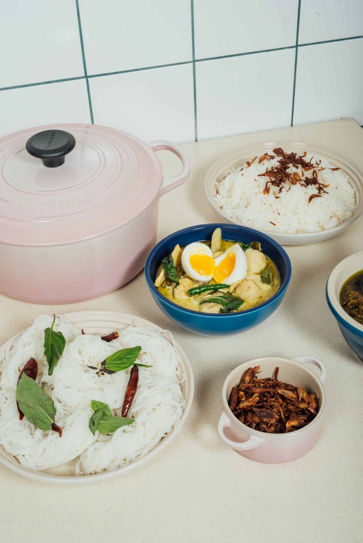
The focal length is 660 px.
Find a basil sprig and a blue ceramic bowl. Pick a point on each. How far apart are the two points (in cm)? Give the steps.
Basil sprig: at (120, 361), depth ≈ 67.7 cm
Blue ceramic bowl: at (222, 319), depth ≈ 70.9 cm
Difference across the image ≈ 11.5 cm
Depth difference = 70.9 - 67.7 = 3.2 cm
Straight-line distance = sqrt(difference across the image^2 + depth difference^2) = sqrt(11.5^2 + 3.2^2) = 11.9 cm
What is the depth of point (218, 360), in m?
0.761
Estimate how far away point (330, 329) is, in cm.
78.7
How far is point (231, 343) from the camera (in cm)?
78.0
